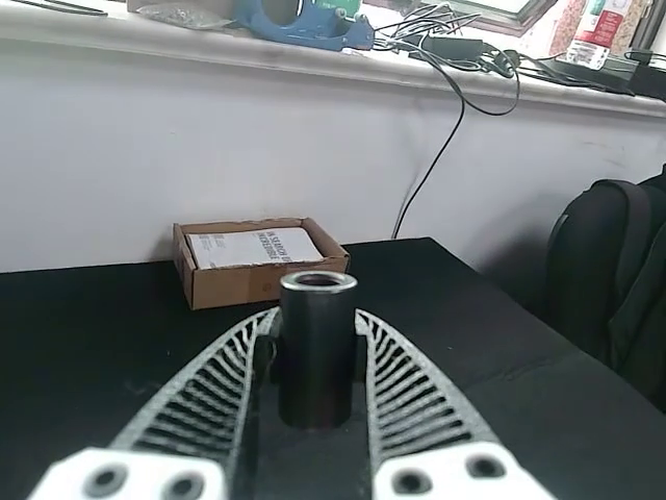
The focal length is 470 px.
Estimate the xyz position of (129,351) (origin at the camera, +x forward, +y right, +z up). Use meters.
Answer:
(0.451, -0.189, -0.100)

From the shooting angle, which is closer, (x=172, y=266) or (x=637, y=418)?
(x=637, y=418)

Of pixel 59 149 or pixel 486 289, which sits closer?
pixel 59 149

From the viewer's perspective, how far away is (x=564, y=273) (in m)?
0.733

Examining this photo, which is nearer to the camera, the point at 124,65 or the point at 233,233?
the point at 124,65

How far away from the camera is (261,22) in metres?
0.522

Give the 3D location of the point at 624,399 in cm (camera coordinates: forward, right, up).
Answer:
(49.8, 31.2, -16.1)

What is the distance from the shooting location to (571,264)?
72.7cm

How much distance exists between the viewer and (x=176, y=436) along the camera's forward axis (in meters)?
0.087

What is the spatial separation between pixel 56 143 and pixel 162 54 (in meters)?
0.143

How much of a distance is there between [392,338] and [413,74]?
1.960 ft

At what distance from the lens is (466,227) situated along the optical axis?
863 millimetres

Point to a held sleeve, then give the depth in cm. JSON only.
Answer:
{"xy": [317, 359], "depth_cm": 12.2}

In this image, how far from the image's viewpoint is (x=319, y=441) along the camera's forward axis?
15.35 inches

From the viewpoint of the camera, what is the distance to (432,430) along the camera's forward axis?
8.7 cm

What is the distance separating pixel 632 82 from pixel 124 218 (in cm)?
95.8

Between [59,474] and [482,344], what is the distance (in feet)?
1.756

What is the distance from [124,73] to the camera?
0.491 meters
